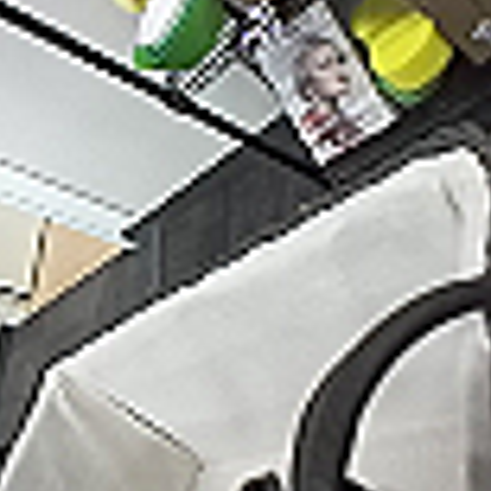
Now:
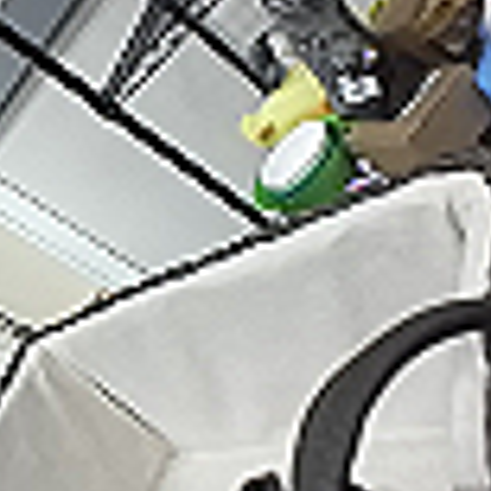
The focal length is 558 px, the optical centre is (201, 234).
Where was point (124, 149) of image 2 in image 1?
[10, 55]
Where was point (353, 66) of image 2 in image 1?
out of view
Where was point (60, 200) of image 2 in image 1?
out of view
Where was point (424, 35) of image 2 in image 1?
out of view
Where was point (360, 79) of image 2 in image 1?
out of view
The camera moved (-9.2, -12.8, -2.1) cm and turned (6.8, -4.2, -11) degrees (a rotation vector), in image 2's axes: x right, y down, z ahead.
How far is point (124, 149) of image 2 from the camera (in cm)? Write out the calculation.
Match in image 1: (10, 55)
Lens distortion: small
Without the rotation = (10, 55) rotated by (-6.8, 4.2, 11) degrees = (89, 101)
Parallax in y = 101 - 149 = -48 px
Pixels from centre = 101 - 234 = -133 px
Depth = (focal length × move down - pixels from centre × move ahead) / parallax = (558 × (-12.8) - (-133) × (-2.1)) / (-48) = (-7142.4 - 279.3) / (-48) = -7421.7 / (-48) = 154.6 cm
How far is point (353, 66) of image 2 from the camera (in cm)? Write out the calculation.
Match in image 1: out of view, so can't triangulate
Estimated depth ≈ 77.7 cm
